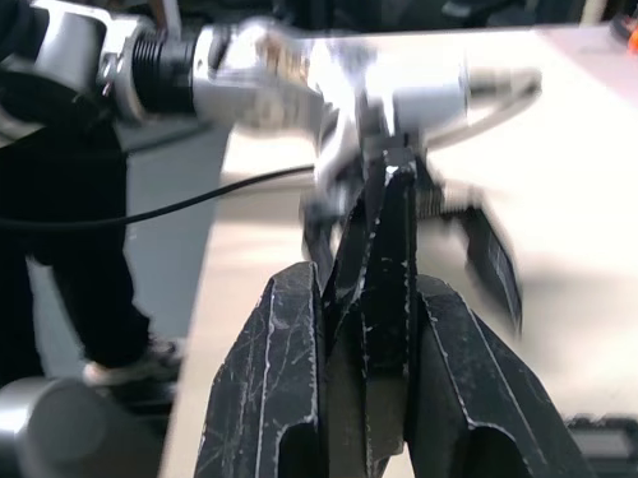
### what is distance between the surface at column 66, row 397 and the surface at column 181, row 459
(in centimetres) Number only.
19.7

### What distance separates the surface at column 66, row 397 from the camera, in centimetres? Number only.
37.2

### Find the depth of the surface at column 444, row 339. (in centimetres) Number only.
6.9

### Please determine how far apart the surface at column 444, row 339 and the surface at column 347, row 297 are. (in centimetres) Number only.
1.5

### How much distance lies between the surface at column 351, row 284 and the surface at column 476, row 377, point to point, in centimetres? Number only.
2.2

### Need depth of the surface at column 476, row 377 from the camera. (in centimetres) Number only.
6.3

